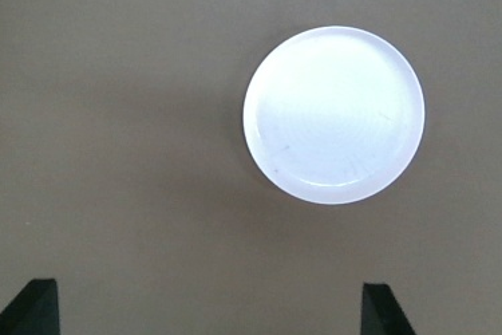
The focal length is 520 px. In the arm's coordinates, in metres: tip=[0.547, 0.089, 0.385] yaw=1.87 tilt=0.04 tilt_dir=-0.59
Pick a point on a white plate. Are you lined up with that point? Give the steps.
White plate: pixel (333, 105)
Going straight down, the gripper lands at: (246, 114)
Gap right in the image ≈ 0.089 m
Gap up in the image ≈ 0.008 m
Image right, in the arm's axes = (cos(yaw), sin(yaw)) = (cos(1.87), sin(1.87)) = (-0.295, 0.956)
Image up, in the arm's axes = (-sin(yaw), cos(yaw)) = (-0.956, -0.295)
Move = gap right × image right + gap up × image up = 0.089 × (-0.295, 0.956) + 0.008 × (-0.956, -0.295) = (-0.034, 0.083) m
Target = tip + move = (0.547, 0.089) + (-0.034, 0.083) = (0.513, 0.172) m
Length of the move = √((-0.034)² + 0.083²) = 0.090 m
Lined up (within 0.02 m)? 0.090 ≥ 0.02, so no
